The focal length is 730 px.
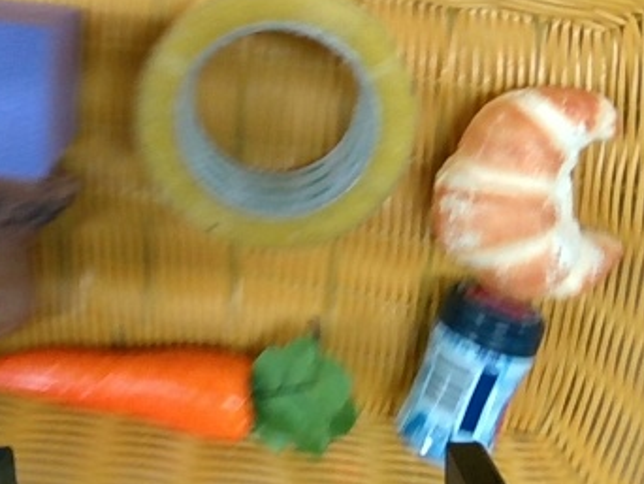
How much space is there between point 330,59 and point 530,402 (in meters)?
0.206

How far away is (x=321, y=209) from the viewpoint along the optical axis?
305mm

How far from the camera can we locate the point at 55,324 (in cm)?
36.4

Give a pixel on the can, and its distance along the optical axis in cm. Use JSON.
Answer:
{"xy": [469, 373], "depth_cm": 33.6}

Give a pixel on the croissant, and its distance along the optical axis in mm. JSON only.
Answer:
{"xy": [524, 194], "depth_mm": 309}

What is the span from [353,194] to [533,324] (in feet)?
0.349

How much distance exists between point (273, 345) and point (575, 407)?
157 millimetres

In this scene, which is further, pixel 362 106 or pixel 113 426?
pixel 113 426

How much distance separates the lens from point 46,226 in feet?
1.145

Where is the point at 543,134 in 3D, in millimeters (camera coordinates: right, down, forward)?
(92, -45, 306)

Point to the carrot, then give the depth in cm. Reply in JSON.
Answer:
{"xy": [127, 385], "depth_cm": 35.5}

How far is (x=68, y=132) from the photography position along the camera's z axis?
0.312m

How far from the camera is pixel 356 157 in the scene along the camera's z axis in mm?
307

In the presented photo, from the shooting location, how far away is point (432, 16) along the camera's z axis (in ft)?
1.067

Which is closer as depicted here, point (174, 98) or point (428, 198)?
point (174, 98)

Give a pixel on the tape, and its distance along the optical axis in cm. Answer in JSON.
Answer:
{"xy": [279, 112], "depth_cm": 33.9}

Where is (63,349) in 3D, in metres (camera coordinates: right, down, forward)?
(-0.129, 0.053, 0.361)

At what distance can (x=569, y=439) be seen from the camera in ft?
1.274

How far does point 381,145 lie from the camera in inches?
11.51

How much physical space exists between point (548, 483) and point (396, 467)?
3.04 inches

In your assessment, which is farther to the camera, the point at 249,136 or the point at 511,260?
the point at 249,136
